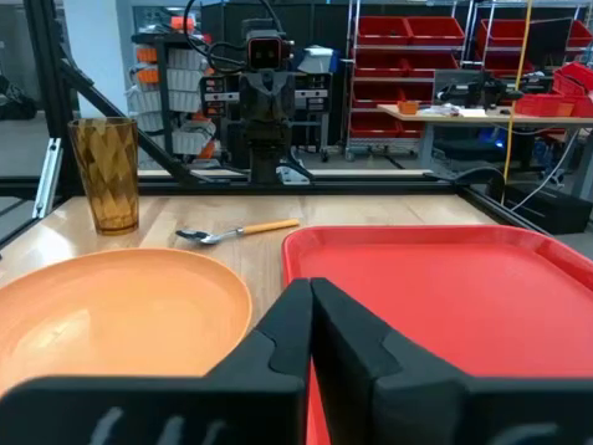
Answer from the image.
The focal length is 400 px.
Find the distance between point 123,144 and the camera. (in meters)

0.521 m.

Find the distance between point 393,70 and the camera. (in meters)

3.585 m.

Find the distance between point 274,397 and the camera. (in meters)

0.034 m.

Find the distance between point 373,138 and the camera. (in meters)

3.950 m.

Find the distance between point 39,281 and the camera. (in meters)

0.382 m.

